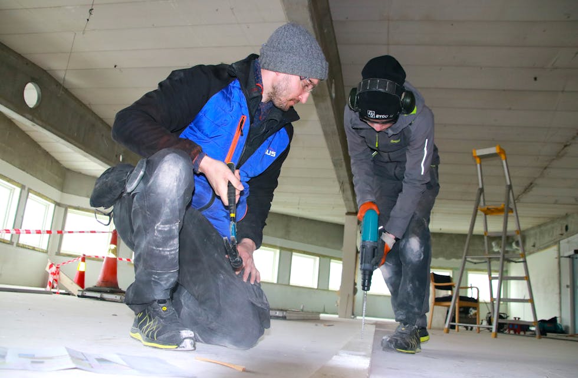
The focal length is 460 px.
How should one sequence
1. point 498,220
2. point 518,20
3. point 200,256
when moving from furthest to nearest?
point 498,220 → point 518,20 → point 200,256

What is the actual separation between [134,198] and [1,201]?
25.9ft

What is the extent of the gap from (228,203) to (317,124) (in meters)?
5.28

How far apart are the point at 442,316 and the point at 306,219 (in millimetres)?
6358

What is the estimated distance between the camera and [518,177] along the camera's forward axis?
313 inches

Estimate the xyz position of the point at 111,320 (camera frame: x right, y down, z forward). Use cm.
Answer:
(-89, 66, 231)

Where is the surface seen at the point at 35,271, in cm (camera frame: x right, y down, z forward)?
(-493, 160, 897)

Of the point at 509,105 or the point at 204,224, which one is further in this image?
the point at 509,105

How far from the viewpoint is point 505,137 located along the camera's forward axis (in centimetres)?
633

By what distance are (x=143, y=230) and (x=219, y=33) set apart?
343 centimetres

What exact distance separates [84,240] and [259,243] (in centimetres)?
923

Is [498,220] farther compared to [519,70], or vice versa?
[498,220]

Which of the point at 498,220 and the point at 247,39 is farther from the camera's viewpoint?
the point at 498,220

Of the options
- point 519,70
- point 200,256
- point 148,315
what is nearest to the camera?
point 148,315

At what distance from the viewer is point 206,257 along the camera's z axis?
5.49 ft

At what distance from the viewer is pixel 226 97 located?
163 centimetres

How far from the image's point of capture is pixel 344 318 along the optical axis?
26.1 feet

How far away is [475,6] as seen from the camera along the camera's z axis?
3.87 metres

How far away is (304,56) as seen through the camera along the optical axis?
1681 millimetres

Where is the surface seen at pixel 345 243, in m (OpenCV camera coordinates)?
(1.11, 1.07, 9.03)

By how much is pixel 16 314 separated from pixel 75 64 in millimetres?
3961

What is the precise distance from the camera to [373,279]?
14367 mm

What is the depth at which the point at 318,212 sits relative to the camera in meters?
12.6
